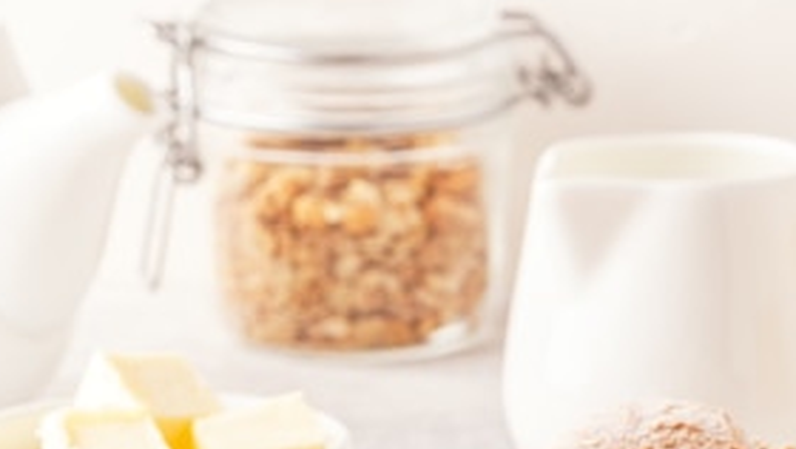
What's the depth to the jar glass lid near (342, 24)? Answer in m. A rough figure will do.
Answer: 1.12 metres.
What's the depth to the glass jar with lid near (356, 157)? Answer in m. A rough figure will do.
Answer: 1.07 metres.
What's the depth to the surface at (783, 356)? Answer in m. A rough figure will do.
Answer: 0.95 metres.
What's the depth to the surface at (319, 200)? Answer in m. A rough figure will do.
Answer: 1.06 metres.
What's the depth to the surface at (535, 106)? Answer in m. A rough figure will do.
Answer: 1.18 metres.
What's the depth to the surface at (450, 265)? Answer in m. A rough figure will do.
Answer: 1.09 metres.
